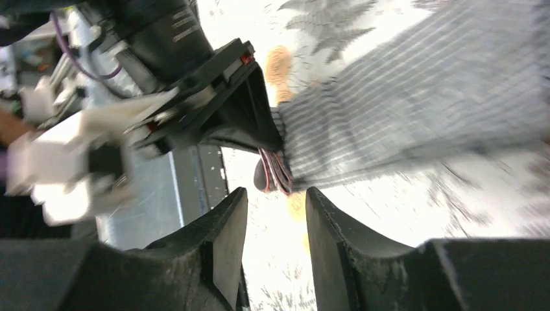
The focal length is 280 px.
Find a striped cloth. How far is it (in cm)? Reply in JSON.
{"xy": [440, 97], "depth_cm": 19.7}
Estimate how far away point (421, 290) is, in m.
0.036
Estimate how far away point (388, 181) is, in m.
0.227
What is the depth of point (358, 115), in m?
0.231
